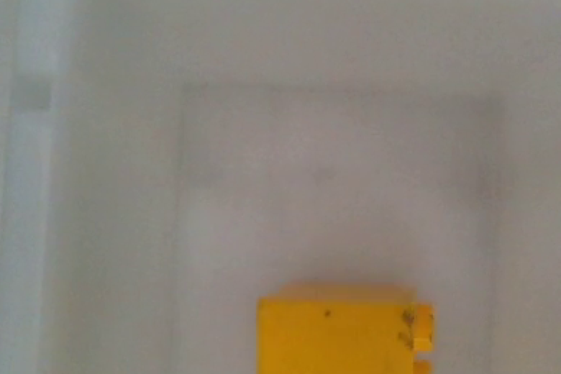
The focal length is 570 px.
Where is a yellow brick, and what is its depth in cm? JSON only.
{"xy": [340, 347], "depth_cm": 12.8}
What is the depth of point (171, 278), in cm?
17.1
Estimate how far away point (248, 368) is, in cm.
17.4
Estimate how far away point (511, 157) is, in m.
0.166
